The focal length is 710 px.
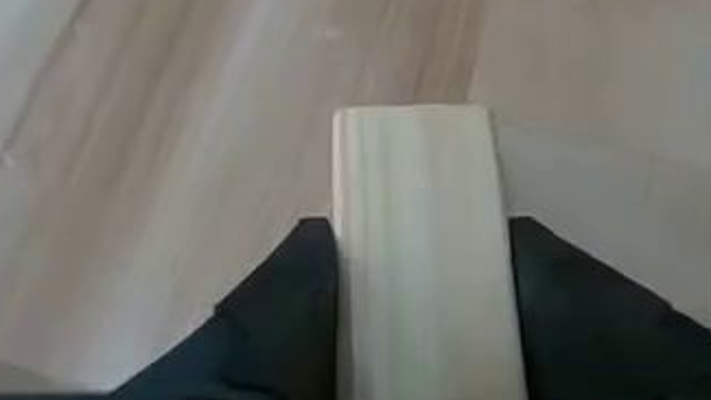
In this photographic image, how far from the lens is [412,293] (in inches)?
3.74

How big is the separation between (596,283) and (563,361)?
0.010 m

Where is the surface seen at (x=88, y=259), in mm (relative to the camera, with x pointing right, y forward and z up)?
(-43, 116, -9)

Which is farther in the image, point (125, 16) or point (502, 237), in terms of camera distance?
point (125, 16)

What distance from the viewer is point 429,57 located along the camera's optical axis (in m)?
0.130

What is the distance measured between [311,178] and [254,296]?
0.144 feet

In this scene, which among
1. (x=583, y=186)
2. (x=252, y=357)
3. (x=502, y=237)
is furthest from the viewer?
(x=583, y=186)

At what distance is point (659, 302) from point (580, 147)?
5.0 cm

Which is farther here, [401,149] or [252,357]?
[401,149]

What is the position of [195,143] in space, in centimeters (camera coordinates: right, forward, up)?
(-2.8, 12.3, 1.0)

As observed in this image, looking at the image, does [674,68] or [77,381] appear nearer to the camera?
[77,381]

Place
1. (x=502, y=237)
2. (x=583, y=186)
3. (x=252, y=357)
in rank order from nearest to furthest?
1. (x=252, y=357)
2. (x=502, y=237)
3. (x=583, y=186)

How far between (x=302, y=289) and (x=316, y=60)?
0.061 m

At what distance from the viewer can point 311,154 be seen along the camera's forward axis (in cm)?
12.3

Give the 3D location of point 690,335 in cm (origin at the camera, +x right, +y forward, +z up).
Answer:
(3.2, 7.0, -1.3)

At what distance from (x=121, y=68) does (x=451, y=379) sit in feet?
0.268

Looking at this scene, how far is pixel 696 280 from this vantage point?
0.377 feet

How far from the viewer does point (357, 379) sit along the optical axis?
9.1 centimetres

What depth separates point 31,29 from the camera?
0.132 metres

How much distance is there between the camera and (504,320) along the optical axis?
0.093m

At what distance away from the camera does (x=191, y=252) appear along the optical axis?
11.6 cm

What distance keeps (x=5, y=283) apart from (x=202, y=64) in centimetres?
5.0

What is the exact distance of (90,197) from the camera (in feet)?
0.392
